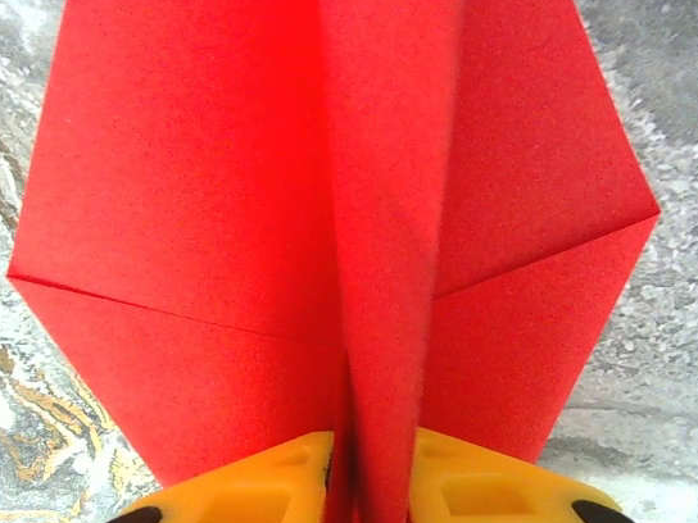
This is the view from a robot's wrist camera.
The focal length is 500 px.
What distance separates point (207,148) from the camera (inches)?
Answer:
Point (207,148) sits about 3.3 in away.
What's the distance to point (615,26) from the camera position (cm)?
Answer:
Somewhere near 7.5 cm.
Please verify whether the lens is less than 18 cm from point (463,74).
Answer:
yes
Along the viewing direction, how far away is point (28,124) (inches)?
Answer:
3.6 in from the camera.
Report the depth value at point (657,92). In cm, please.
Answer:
Looks like 7.6 cm.
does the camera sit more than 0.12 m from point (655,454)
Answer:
no
